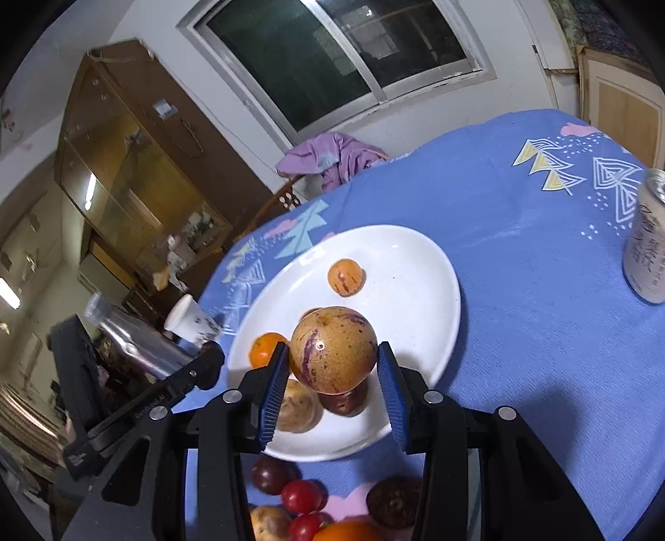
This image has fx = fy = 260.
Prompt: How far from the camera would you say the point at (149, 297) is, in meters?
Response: 1.492 m, roughly.

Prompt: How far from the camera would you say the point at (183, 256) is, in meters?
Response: 1.199 m, roughly.

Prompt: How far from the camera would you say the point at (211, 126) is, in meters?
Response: 1.086 m, roughly.

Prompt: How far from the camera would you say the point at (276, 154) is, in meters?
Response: 1.247 m, roughly.

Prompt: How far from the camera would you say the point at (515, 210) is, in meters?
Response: 0.218 m, roughly.

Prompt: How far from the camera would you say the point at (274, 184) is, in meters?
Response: 1.398 m, roughly.

